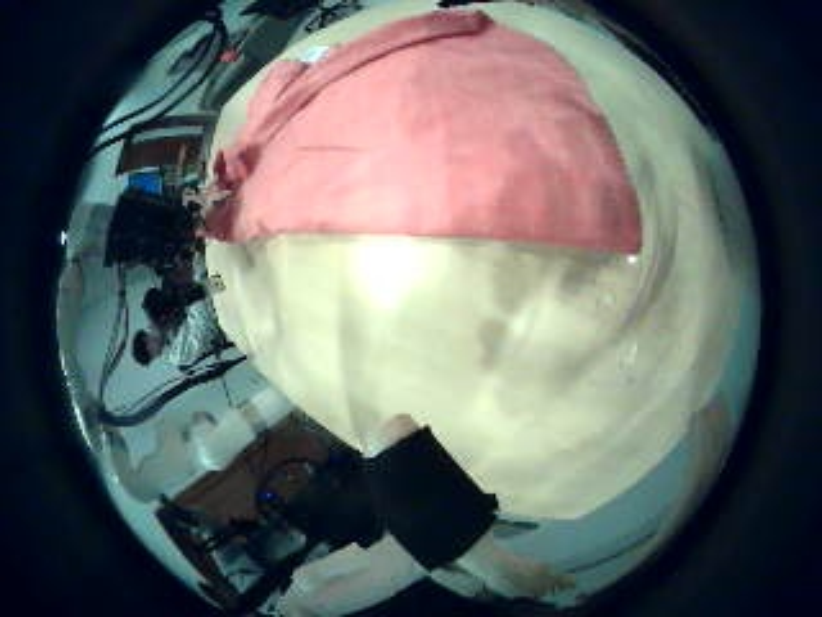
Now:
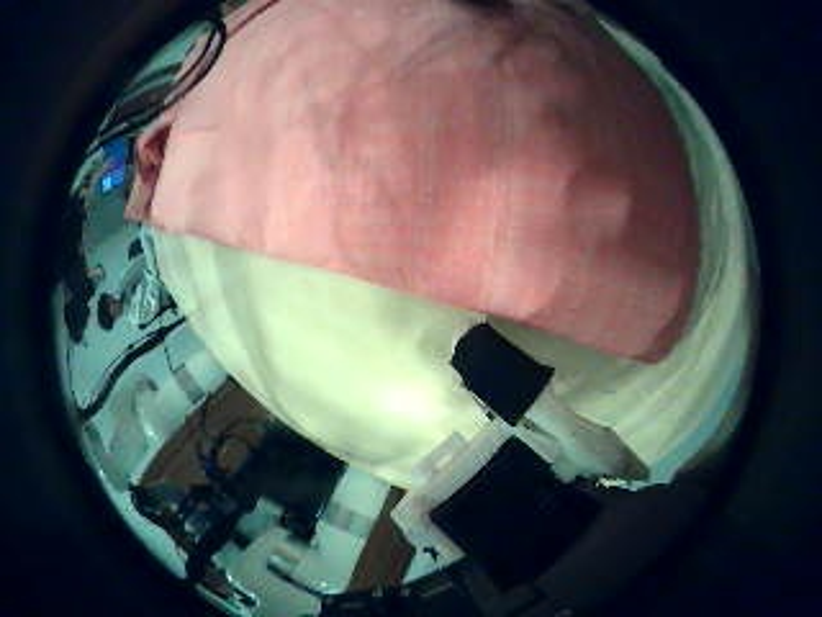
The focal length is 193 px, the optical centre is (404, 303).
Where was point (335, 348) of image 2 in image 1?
[450, 349]
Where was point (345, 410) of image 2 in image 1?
[443, 406]
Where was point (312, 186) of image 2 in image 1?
[446, 253]
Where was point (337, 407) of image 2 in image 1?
[436, 406]
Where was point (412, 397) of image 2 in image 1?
[502, 374]
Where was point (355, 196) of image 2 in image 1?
[473, 259]
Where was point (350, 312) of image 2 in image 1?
[466, 321]
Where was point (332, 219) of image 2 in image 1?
[459, 270]
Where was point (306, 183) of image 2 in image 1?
[442, 252]
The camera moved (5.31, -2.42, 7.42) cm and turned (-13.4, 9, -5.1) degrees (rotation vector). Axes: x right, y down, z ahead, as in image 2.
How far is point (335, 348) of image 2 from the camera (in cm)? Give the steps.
Same point in image 1: (450, 349)
Lens distortion: small
Corrected for the turn = (450, 349) rotated by (13.4, -9, 5.1) degrees = (416, 305)
Parallax in x = 416 − 335 = 81 px
Pixels from centre = 416 − 404 = 12 px
Depth = (focal length × move right − pixels from centre × move ahead) ÷ parallax = (193 × 5.31 − 12 × 7.42) ÷ 81 = (1024.83 − 89.04) ÷ 81 = 935.79 ÷ 81 = 11.6 cm
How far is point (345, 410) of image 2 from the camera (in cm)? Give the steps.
Same point in image 1: (443, 406)
Lens distortion: too large to triangulate
Depth by eye ≈ 15.0 cm
